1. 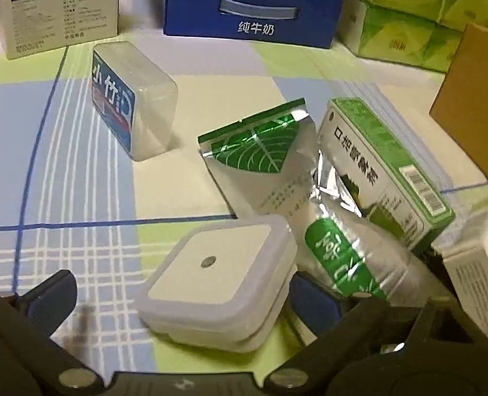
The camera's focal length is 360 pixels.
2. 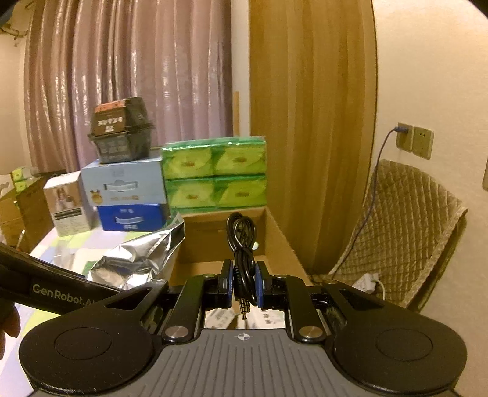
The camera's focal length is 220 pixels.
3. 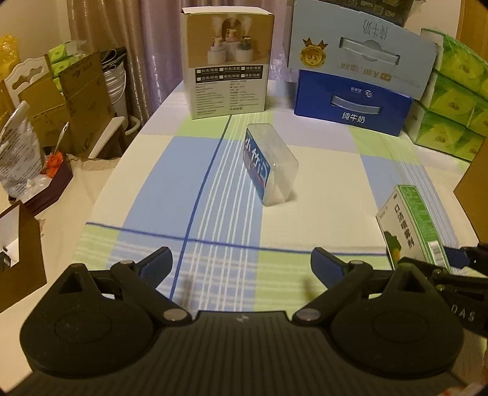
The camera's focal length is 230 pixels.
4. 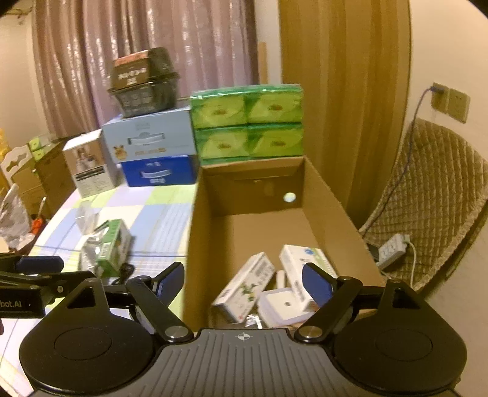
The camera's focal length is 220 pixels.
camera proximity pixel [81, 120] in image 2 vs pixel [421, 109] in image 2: pixel [421, 109] in image 2
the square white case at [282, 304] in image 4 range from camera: 11.1 inches
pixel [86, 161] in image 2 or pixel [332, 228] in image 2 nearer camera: pixel [332, 228] in image 2
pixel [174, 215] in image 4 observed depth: 21.0 inches
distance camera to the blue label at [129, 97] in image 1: 8.3 inches
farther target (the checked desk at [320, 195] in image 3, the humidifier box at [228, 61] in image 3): the humidifier box
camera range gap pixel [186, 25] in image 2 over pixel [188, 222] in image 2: 25.9 inches
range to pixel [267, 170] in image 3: 8.5 inches
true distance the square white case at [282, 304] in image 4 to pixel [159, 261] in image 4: 10.1 inches
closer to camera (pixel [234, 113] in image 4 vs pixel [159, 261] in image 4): pixel [159, 261] in image 4
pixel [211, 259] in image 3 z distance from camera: 8.0 inches
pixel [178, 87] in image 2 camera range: 52.4 inches
